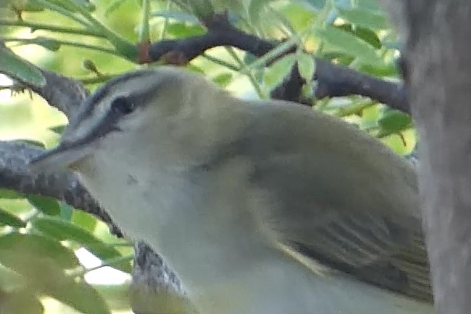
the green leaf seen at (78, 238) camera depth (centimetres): 32
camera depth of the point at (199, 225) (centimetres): 29
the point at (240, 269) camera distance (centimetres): 29
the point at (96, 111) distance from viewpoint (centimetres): 30
